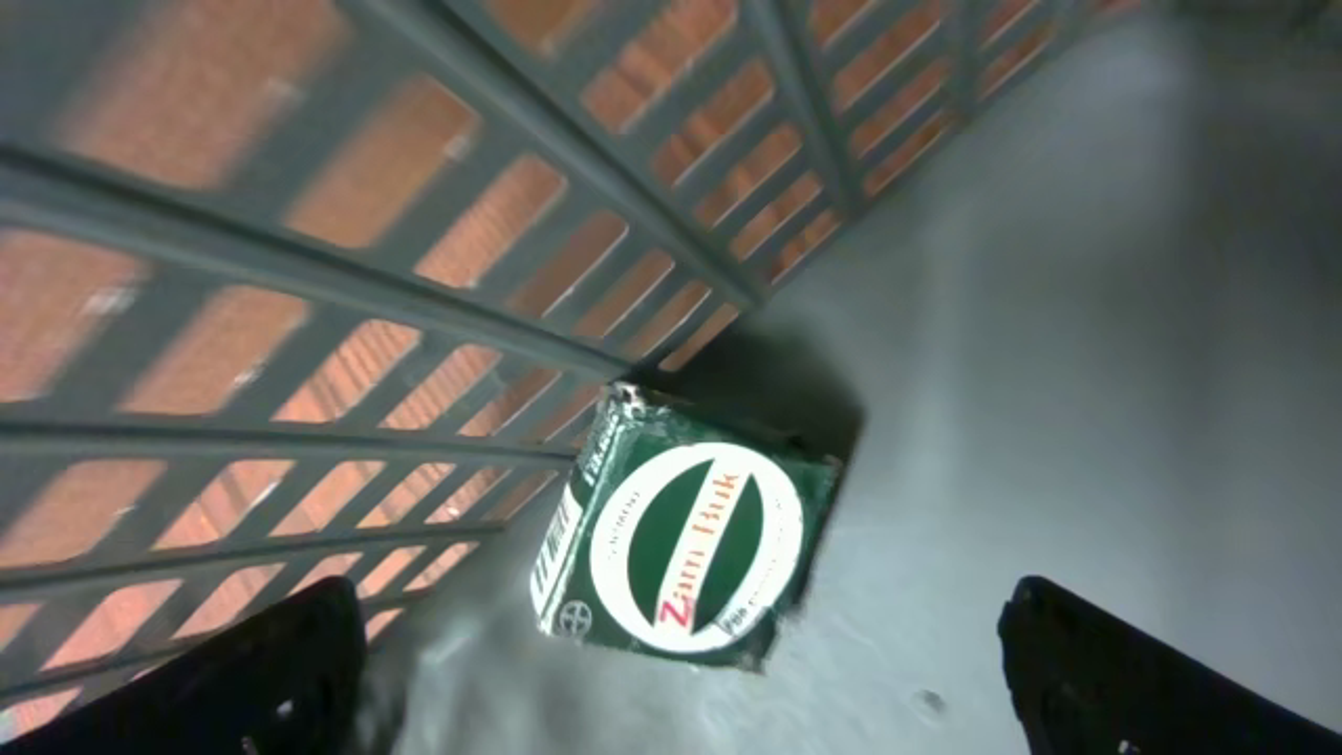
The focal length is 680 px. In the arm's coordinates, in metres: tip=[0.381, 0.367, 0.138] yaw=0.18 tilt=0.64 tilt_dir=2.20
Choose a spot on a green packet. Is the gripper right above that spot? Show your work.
Green packet: at (674, 563)
Going straight down, the gripper lands at: (772, 544)
Gap right in the image ≈ -0.022 m
Gap up in the image ≈ -0.004 m
Image right, in the arm's axes = (cos(yaw), sin(yaw)) = (cos(0.18), sin(0.18)) = (0.984, 0.179)
Image up, in the arm's axes = (-sin(yaw), cos(yaw)) = (-0.179, 0.984)
Move = gap right × image right + gap up × image up = -0.022 × (0.984, 0.179) + (-0.004) × (-0.179, 0.984) = (-0.021, -0.008) m
Goal = tip + move = (0.381, 0.367) + (-0.021, -0.008) = (0.360, 0.359) m
Length of the move = √((-0.021)² + (-0.008)²) = 0.022 m
Lined up (within 0.02 m)? 0.022 ≥ 0.02, so no
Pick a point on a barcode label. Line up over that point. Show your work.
Barcode label: at (560, 533)
Going straight down, the gripper lands at: (772, 544)
Gap right in the image ≈ -0.049 m
Gap up in the image ≈ 0.003 m
Image right, in the arm's axes = (cos(yaw), sin(yaw)) = (cos(0.18), sin(0.18)) = (0.984, 0.179)
Image up, in the arm's axes = (-sin(yaw), cos(yaw)) = (-0.179, 0.984)
Move = gap right × image right + gap up × image up = -0.049 × (0.984, 0.179) + 0.003 × (-0.179, 0.984) = (-0.049, -0.006) m
Goal = tip + move = (0.381, 0.367) + (-0.049, -0.006) = (0.332, 0.361) m
Length of the move = √((-0.049)² + (-0.006)²) = 0.049 m
Already lined up (within 0.02 m)? 0.049 ≥ 0.02, so no
